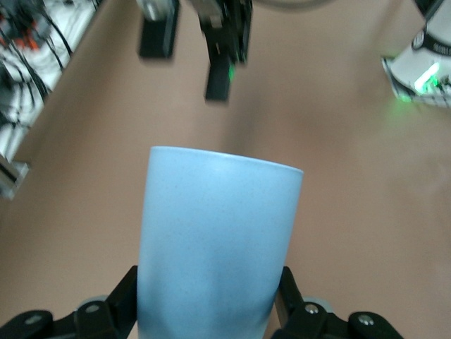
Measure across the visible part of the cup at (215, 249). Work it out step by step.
Actual size ≈ 6.4 cm
Edges: (141, 240), (285, 258)
Size in the image = √((285 - 141)² + (258 - 240)²) = 145 px
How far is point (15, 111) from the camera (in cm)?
58.4
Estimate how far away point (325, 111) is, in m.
0.72
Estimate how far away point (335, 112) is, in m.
0.72
